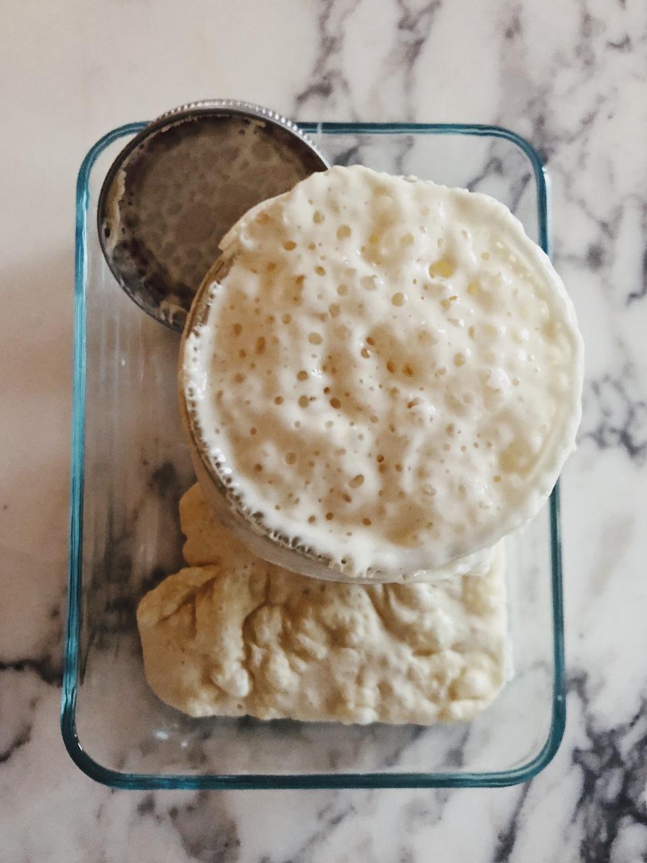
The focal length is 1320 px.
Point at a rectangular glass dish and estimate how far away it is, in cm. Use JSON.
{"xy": [149, 538], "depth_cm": 47.6}
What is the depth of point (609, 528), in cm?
50.9
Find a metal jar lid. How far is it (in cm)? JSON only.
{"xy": [191, 194], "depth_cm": 46.0}
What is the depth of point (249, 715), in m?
0.458
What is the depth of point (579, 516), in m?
0.509
